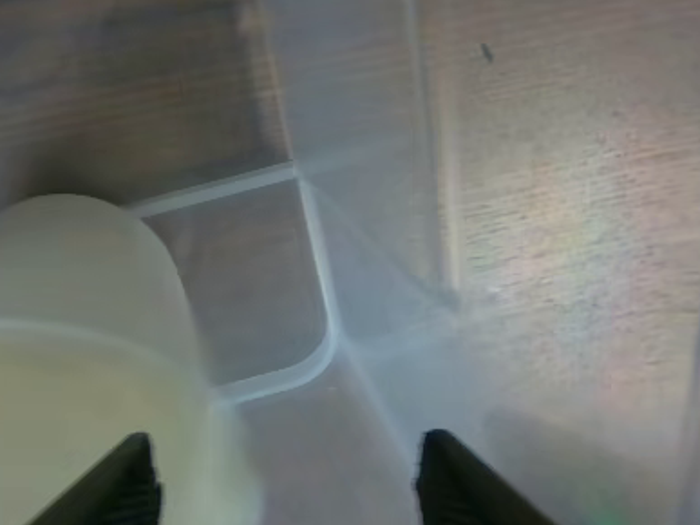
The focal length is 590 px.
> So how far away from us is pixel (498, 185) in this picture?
7.7 inches
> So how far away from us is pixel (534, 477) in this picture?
10.4 inches
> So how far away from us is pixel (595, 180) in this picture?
8.0 inches
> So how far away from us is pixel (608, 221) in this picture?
8.3 inches
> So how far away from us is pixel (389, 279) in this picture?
7.9 inches
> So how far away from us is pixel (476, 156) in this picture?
7.4 inches
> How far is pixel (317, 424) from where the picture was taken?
8.7 inches
